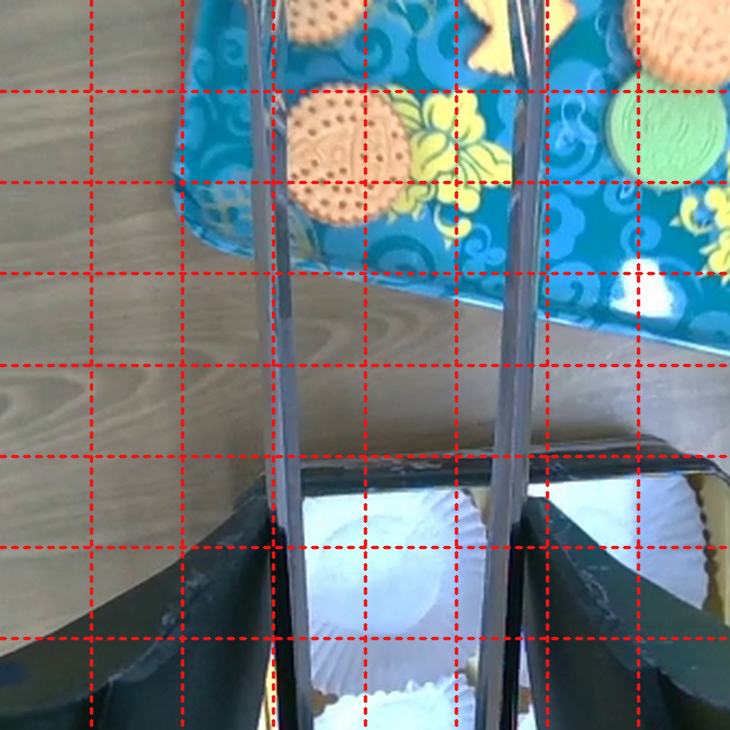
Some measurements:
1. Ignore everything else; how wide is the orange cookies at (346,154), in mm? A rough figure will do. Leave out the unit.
42
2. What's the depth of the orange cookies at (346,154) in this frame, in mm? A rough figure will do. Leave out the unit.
295
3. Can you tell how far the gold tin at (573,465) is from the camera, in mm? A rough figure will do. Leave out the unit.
284
